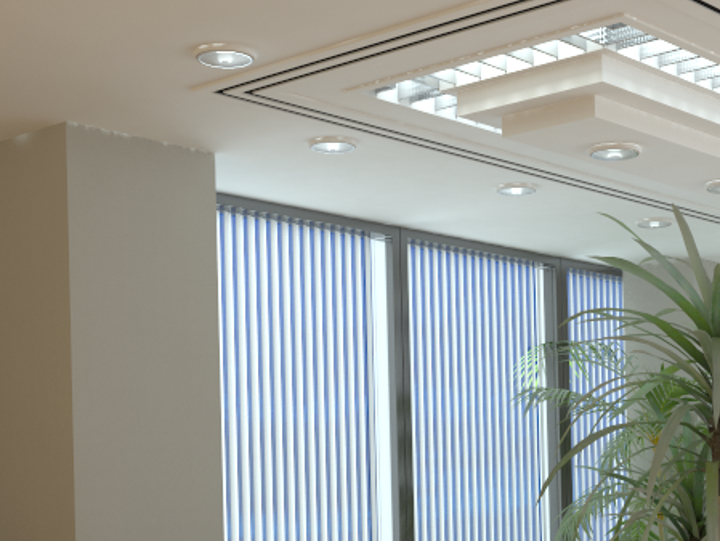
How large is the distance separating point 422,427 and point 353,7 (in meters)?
4.32

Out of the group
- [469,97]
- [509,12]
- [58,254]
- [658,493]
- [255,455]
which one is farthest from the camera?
[255,455]

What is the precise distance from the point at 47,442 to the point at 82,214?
38.8 inches

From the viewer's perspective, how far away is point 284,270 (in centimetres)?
813

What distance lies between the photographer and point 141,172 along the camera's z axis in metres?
6.57

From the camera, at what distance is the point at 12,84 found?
5800 mm

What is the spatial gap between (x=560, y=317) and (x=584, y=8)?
5053 millimetres

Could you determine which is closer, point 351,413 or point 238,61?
point 238,61

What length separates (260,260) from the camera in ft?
26.2

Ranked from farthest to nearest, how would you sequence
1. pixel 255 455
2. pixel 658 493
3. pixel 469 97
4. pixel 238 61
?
pixel 255 455 → pixel 469 97 → pixel 238 61 → pixel 658 493

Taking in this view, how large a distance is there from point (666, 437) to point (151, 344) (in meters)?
4.17

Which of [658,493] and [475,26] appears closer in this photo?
[658,493]

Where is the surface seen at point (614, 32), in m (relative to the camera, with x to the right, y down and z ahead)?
(0.93, -0.86, 5.25)

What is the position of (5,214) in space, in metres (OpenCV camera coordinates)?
(-1.55, -0.23, 6.61)

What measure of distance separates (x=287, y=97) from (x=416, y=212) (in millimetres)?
2484

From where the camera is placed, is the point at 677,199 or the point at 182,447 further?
the point at 677,199

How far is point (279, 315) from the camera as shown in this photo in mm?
8125

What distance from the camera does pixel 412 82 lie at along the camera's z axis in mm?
5952

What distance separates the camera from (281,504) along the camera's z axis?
25.9ft

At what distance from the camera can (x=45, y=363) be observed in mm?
6306

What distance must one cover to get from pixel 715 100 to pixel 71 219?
2760mm

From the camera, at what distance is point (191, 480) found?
652 cm

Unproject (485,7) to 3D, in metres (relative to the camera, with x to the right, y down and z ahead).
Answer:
(0.42, -0.86, 4.82)
